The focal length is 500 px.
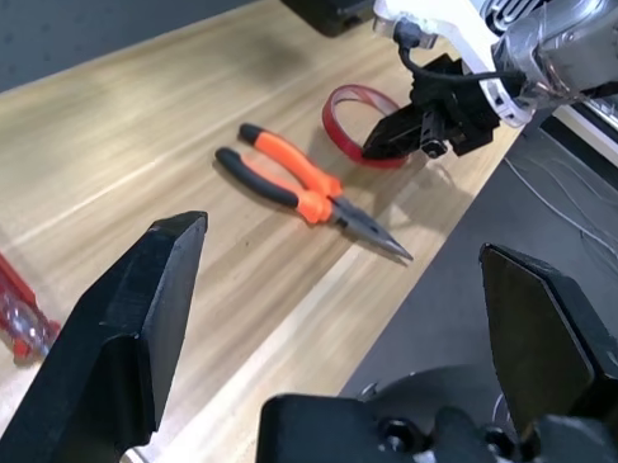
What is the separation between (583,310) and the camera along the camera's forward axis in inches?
3.80

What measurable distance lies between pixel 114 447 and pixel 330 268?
10.78 inches

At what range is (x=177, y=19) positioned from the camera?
39.7cm

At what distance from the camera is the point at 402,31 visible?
0.311 metres

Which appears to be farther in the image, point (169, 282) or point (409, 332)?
point (409, 332)

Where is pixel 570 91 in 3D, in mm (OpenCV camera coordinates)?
(167, -90, 316)

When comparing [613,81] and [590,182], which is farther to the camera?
[590,182]

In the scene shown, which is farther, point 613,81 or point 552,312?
point 613,81

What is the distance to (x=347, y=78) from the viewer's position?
496mm

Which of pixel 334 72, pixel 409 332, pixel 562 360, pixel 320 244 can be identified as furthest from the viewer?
pixel 409 332

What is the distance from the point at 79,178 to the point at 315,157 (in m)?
0.179

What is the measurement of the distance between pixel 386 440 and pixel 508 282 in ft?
0.216

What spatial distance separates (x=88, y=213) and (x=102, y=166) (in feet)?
0.134

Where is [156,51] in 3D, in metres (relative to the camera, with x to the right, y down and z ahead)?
(-0.124, -0.147, 0.407)

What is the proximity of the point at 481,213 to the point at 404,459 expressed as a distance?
1.444 metres

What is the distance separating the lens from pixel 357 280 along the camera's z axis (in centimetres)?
35.6

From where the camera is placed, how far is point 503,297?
0.383ft

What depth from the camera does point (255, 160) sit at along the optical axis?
39.1cm

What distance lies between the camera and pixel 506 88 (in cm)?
33.3

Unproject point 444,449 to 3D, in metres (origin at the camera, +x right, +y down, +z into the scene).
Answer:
(0.016, 0.027, 0.061)

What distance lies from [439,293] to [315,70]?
0.797 metres

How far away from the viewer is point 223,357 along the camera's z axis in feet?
0.957

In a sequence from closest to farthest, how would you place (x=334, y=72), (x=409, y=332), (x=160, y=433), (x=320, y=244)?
(x=160, y=433), (x=320, y=244), (x=334, y=72), (x=409, y=332)
